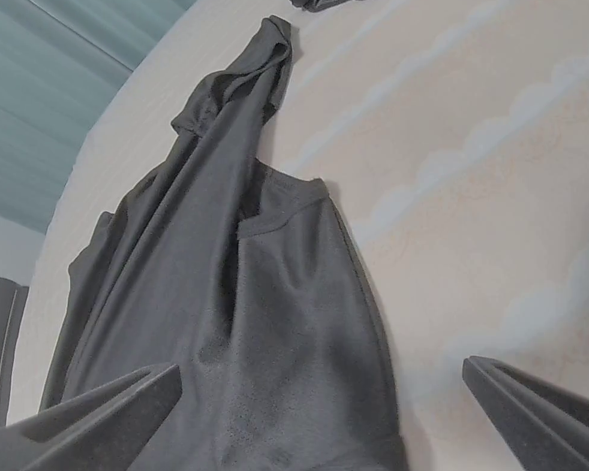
Query: How long would a straight line from point 275,399 to point 433,344 be? (in centimeters)
Result: 7.0 centimeters
Query: which of point 478,21 and point 516,133 does the camera see from farther away
Result: Point 478,21
Query: Which is at less depth: point 275,399 or point 224,80?
Result: Point 275,399
Query: In this picture, how far from the camera is point 559,329? (in centimeters)
Result: 8.3 centimeters
Query: Roughly how far is point 234,111 from point 478,21 in the actual scene? (in centimeters)
Result: 21.1 centimeters
